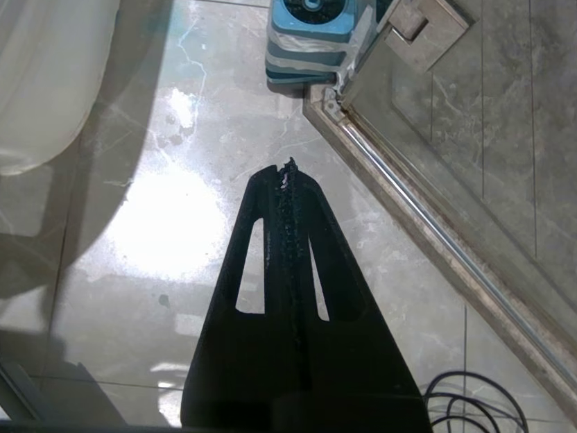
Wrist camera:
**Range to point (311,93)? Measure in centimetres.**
65.8 centimetres

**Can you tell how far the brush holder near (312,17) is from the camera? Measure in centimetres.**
53.8 centimetres

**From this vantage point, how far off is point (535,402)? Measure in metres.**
0.643 metres

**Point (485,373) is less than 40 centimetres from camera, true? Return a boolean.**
false

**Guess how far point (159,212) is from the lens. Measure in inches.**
24.9 inches

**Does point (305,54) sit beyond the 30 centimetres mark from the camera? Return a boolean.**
true

